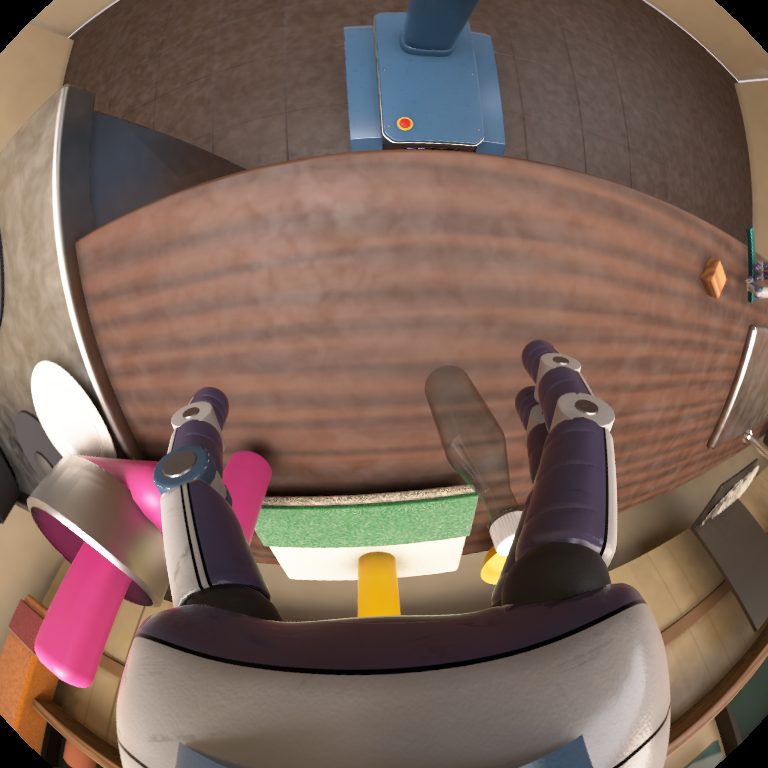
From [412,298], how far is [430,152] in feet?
0.517

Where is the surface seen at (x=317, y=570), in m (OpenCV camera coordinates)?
(-0.120, 0.336, 0.471)

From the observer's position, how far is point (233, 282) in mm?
290

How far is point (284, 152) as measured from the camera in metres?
0.892

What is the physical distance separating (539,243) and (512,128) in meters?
1.115

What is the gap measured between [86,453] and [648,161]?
235.4 centimetres

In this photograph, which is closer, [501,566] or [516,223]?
[516,223]

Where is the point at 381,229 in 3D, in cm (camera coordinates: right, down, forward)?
(-0.2, -15.3, 27.6)

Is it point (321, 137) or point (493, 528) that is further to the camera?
point (321, 137)

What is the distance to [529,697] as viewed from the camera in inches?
0.61

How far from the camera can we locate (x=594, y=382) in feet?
1.214

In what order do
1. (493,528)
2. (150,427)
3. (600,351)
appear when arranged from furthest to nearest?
(150,427), (600,351), (493,528)

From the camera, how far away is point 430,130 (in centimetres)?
68.7

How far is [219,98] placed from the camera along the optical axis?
0.727 meters

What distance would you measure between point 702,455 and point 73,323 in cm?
138.0

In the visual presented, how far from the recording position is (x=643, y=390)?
1.259 ft

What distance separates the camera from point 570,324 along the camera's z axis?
329 millimetres

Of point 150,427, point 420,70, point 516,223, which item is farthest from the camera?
point 420,70

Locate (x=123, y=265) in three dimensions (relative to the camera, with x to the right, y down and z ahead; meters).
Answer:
(-0.324, -0.148, 0.262)

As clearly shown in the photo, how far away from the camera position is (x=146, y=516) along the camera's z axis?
294 mm

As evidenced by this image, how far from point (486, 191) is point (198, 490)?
0.334 meters

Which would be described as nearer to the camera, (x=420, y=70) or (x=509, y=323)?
(x=509, y=323)

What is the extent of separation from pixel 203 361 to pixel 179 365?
4.0 cm
